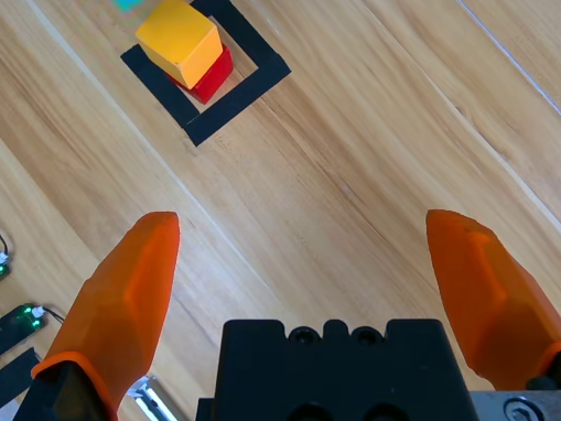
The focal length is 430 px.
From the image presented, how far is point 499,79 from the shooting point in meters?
0.363

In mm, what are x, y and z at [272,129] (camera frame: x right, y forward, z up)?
(-6, 359, 67)

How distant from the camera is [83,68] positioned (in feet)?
1.183

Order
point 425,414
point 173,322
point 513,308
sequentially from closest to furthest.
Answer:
1. point 425,414
2. point 513,308
3. point 173,322

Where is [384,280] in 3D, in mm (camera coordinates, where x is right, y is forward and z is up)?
(84, 351, -57)

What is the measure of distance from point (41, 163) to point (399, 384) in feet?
1.189

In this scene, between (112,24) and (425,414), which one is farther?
(112,24)

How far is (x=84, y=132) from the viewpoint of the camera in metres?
0.357

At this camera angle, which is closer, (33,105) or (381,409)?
(381,409)

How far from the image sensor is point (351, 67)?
1.192ft

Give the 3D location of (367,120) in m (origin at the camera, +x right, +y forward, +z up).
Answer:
(0.073, 0.360, 0.075)

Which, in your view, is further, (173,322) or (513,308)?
(173,322)

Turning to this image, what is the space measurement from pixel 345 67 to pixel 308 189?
0.109 metres

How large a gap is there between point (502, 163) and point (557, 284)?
4.32 inches

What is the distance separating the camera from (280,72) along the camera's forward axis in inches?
14.27

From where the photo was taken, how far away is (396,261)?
0.353m

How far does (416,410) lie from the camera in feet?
0.220

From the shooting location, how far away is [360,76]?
0.363 m

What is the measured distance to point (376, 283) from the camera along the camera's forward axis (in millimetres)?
351

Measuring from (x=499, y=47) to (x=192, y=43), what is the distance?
10.39 inches

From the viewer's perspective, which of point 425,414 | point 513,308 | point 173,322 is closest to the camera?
point 425,414

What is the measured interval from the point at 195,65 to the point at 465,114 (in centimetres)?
22.6

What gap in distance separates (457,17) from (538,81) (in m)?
0.089
